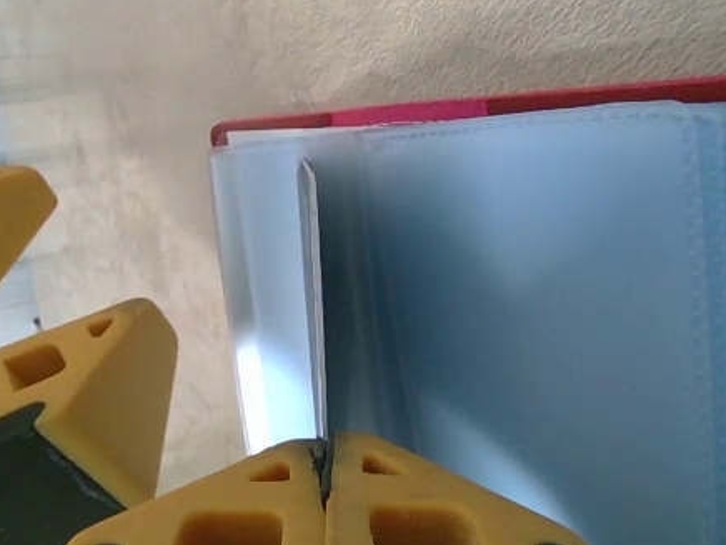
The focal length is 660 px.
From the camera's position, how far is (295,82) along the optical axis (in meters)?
0.140

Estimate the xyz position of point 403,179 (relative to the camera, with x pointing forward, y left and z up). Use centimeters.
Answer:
(10.5, -0.6, 1.5)

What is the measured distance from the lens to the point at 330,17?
0.124 m

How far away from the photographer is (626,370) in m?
0.076

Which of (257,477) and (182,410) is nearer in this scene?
(257,477)

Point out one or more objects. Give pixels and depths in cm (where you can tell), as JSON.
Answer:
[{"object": "holder", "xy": [463, 110], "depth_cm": 10.1}, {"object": "thin pale leaf", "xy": [317, 319]}]

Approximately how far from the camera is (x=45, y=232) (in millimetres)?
498

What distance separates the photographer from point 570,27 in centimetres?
8.3

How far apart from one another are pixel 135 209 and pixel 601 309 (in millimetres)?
229

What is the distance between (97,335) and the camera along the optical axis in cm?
13.1

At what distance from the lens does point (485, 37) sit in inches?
3.72

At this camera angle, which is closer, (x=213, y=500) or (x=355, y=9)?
(x=213, y=500)

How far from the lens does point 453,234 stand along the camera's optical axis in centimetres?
9.8

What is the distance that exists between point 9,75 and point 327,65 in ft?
1.469

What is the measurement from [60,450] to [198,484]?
0.049m

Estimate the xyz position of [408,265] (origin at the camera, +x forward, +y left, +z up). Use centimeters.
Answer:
(10.9, -0.7, 0.1)

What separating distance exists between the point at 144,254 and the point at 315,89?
6.51 inches

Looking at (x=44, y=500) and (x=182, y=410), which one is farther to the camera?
(x=182, y=410)
